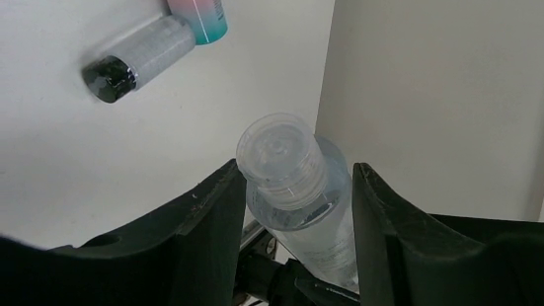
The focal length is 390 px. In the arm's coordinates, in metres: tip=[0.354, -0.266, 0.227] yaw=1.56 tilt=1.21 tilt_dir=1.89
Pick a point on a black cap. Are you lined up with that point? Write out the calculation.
Black cap: pixel (109, 78)
Going straight down, the gripper lands at: (297, 168)
Offset right in the picture ≈ 0.066 m (measured in the arm's xy plane; from this camera angle, the point appears left of the landing spot)
Offset up in the picture ≈ -0.022 m (measured in the arm's xy plane; from this camera angle, the point appears above the landing spot)
Picture right, in the arm's axes = (cos(yaw), sin(yaw)) = (cos(1.56), sin(1.56)) = (0.011, 1.000)
Picture up, in the arm's axes = (-sin(yaw), cos(yaw)) = (-1.000, 0.011)
Move = offset right * picture right + offset up * picture up = 0.066 * (0.011, 1.000) + (-0.022) * (-1.000, 0.011) = (0.023, 0.066) m
Target = tip + move = (0.354, -0.266) + (0.023, 0.066) = (0.377, -0.200) m
Length of the move = sqrt(0.023^2 + 0.066^2) = 0.070 m
Lined up (within 0.02 m)? 0.070 >= 0.02, so no
